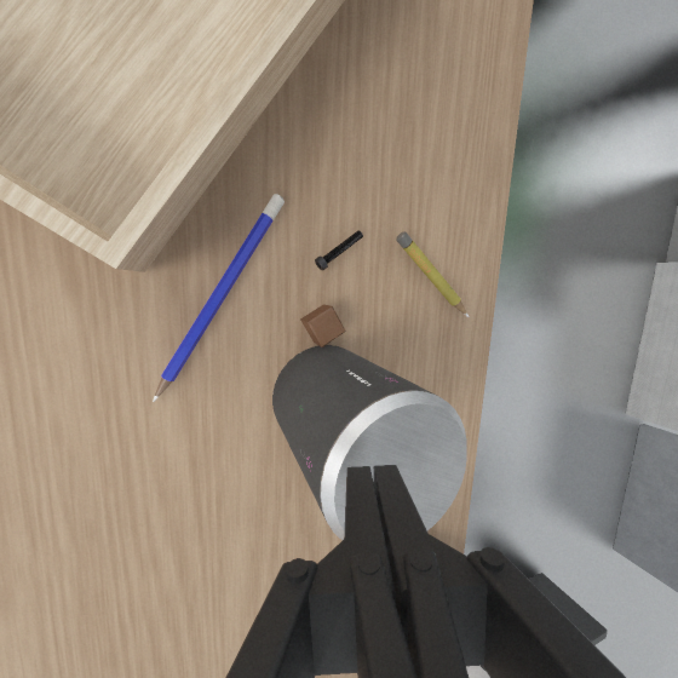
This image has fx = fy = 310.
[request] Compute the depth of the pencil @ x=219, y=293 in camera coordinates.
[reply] That's 188 mm.
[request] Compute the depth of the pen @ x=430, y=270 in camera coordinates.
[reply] That's 241 mm.
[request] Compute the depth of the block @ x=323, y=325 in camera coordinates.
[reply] That's 203 mm.
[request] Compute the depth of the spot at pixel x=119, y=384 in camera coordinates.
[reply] That's 182 mm.
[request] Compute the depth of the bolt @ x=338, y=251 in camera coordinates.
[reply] That's 211 mm.
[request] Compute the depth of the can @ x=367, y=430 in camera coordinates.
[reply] That's 121 mm.
